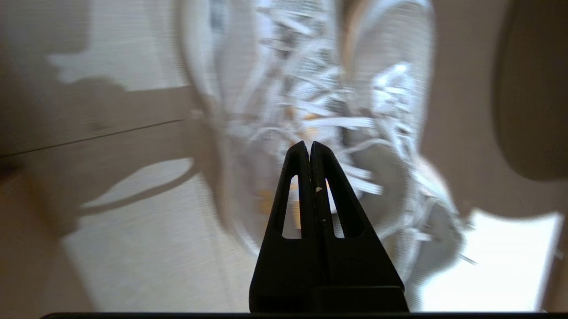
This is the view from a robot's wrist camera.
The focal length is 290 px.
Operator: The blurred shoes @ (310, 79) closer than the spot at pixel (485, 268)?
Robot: Yep
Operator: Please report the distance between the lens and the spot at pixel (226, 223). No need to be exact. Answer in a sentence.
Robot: It's about 26 cm away.
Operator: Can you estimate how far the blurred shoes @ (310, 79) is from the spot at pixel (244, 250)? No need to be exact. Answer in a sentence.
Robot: I'd say 17 cm.
